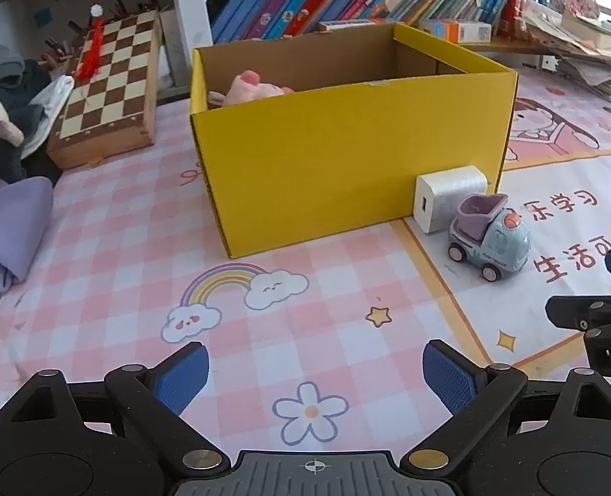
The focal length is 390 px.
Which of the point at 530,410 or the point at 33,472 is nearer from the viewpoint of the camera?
the point at 33,472

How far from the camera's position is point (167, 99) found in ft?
2.083

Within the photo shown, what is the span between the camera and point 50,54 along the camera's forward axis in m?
0.603

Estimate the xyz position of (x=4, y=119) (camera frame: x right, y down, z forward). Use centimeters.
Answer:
(-35.5, -15.2, 33.3)

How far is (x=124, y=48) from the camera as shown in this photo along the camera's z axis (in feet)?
1.585

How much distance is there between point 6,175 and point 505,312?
1.738 ft

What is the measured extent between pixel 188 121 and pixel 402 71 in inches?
11.65

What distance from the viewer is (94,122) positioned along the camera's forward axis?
42.6cm

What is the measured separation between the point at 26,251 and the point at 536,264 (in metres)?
0.445

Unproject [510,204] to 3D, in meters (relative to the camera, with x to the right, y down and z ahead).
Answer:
(0.185, -0.040, 0.314)

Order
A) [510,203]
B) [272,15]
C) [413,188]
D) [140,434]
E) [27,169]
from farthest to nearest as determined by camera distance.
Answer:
[272,15] > [27,169] > [510,203] > [413,188] > [140,434]

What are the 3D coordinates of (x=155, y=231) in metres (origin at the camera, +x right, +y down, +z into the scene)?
(-0.135, -0.015, 0.330)

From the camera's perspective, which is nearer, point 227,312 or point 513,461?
point 513,461

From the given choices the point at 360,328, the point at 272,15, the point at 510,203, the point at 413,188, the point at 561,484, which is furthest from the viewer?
the point at 272,15

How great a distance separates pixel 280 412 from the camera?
20.0 centimetres

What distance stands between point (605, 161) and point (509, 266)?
29.0 cm

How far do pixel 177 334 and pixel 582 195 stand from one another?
39.1 cm

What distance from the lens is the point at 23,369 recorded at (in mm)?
225

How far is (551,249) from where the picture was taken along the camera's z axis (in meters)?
0.269

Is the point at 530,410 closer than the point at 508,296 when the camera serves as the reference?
Yes

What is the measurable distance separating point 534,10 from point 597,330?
841 mm

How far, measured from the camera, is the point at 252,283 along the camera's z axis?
0.273 m

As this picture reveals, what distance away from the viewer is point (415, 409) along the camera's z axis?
192 mm
